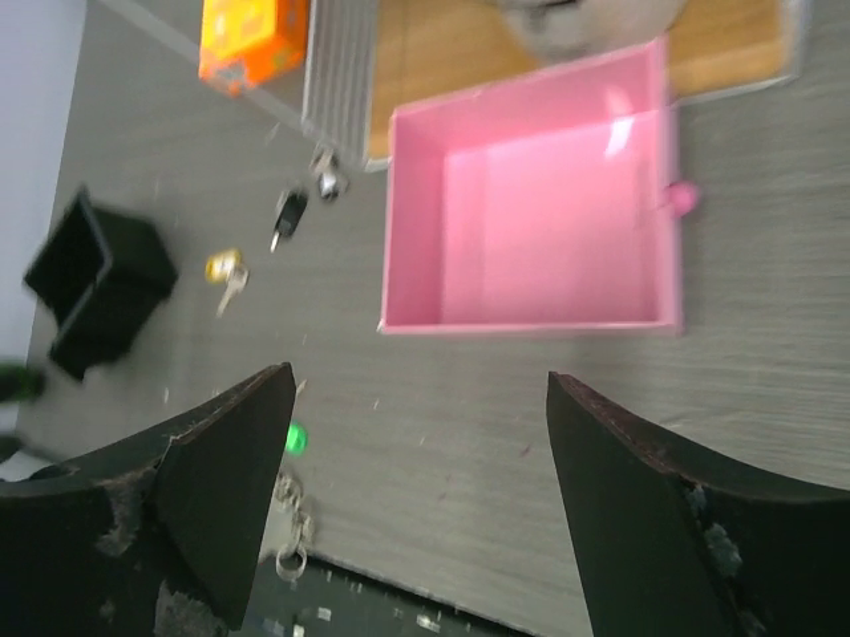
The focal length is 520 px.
Estimate how much forward motion is left before the fingertips draw level with the pink tray at <533, 209>.
Options: 56.2 cm | 20.9 cm | 12.8 cm | 34.3 cm
20.9 cm
Do we move right or left to line up with the pink tray at <533, 209>?
Options: left | right
right
